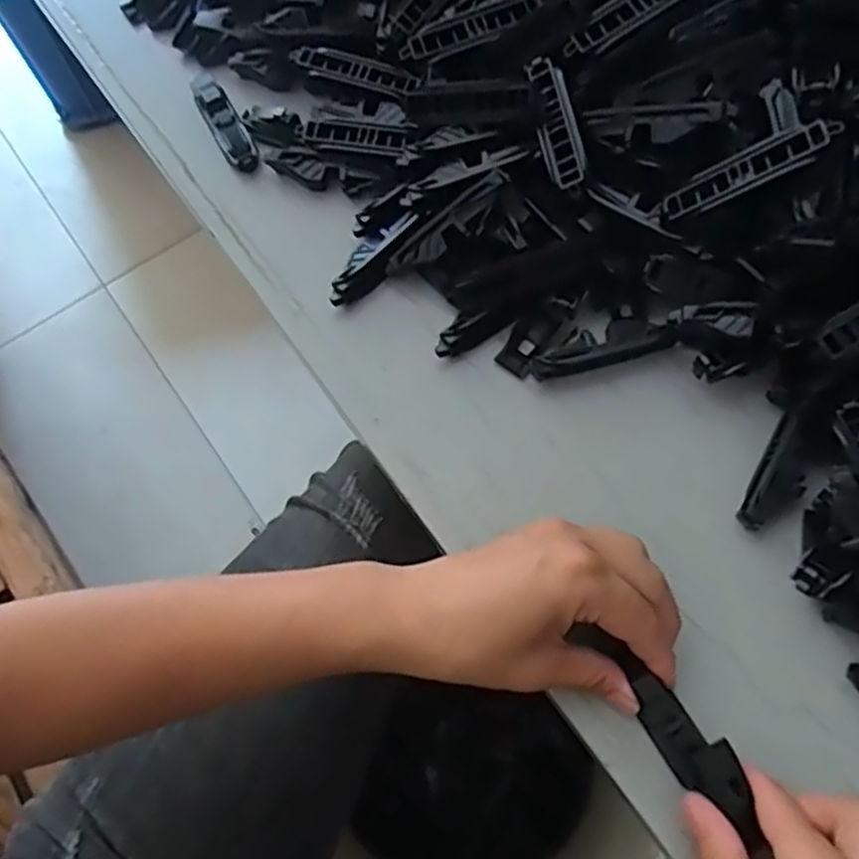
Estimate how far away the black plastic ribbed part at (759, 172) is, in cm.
33.8
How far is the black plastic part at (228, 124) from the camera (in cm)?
42.9
